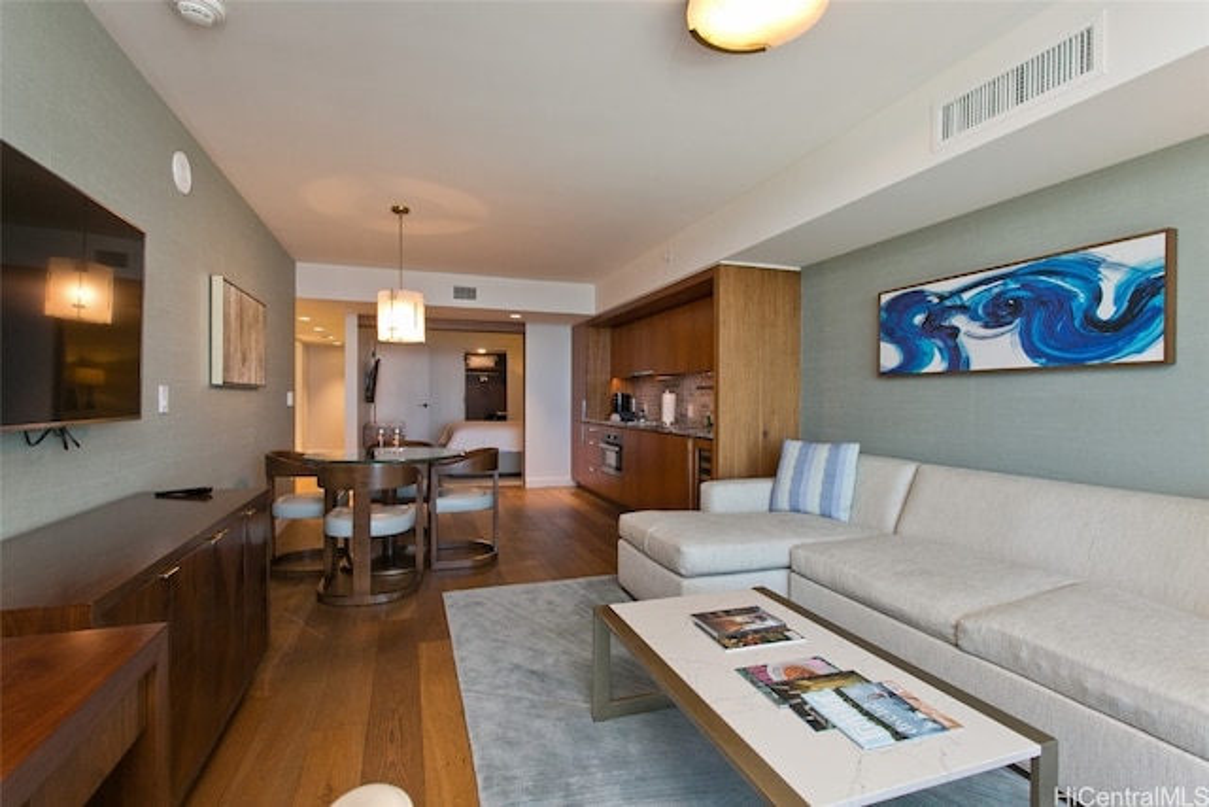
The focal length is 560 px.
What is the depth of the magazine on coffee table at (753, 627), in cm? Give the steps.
Endpoints: (691, 615), (802, 638)
True size ~ 37.6 cm
Size in the image = sqrt((802 - 691)**2 + (638 - 615)**2) = 113 px
Depth = focal length * true size / size in the image = 560 * 37.6 / 113 = 186.3 cm
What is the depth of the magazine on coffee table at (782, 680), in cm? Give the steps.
Endpoints: (748, 682), (840, 669)
True size ~ 26.0 cm
Size in the image = sqrt((840 - 748)**2 + (682 - 669)**2) = 93 px
Depth = focal length * true size / size in the image = 560 * 26.0 / 93 = 156.6 cm
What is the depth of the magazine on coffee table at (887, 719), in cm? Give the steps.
Endpoints: (801, 695), (955, 727)
True size ~ 37.9 cm
Size in the image = sqrt((955 - 801)**2 + (727 - 695)**2) = 157 px
Depth = focal length * true size / size in the image = 560 * 37.9 / 157 = 135.2 cm
